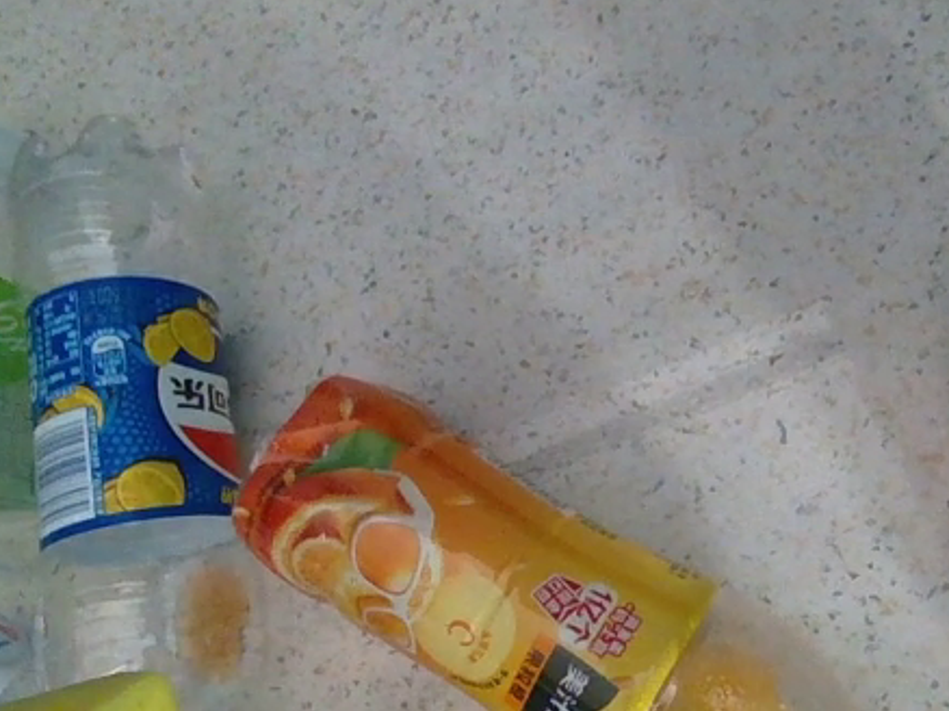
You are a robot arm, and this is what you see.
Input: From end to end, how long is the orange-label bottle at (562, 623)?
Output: 12.1 cm
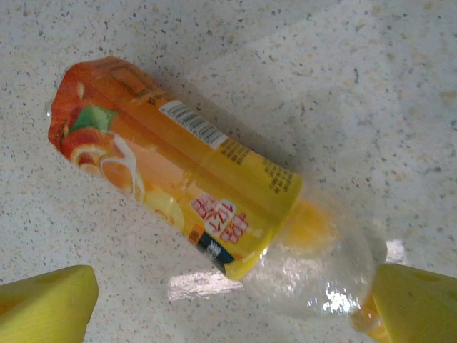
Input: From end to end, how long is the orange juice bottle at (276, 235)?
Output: 17.3 cm
